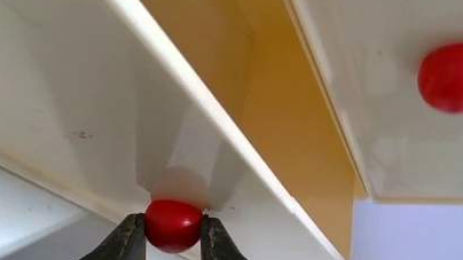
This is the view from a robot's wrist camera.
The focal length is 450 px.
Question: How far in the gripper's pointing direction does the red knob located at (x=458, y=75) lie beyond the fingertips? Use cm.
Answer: 1.1 cm

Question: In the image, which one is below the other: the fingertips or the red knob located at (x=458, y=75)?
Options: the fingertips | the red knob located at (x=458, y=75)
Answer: the fingertips

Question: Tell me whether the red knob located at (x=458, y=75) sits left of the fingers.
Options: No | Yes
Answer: No

